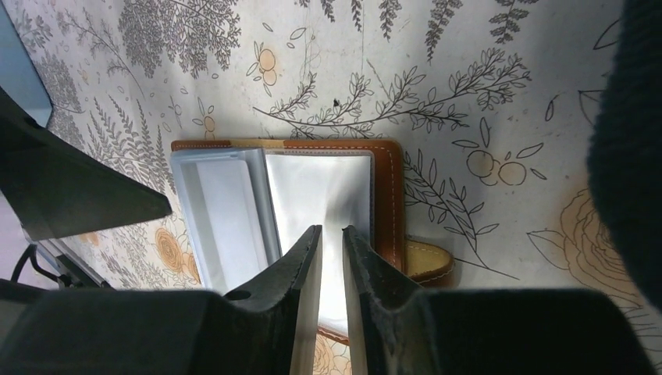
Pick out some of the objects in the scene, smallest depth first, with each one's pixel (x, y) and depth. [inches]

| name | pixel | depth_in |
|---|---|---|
| brown leather wallet | [429, 265] | 5.3 |
| white card | [333, 192] | 6.0 |

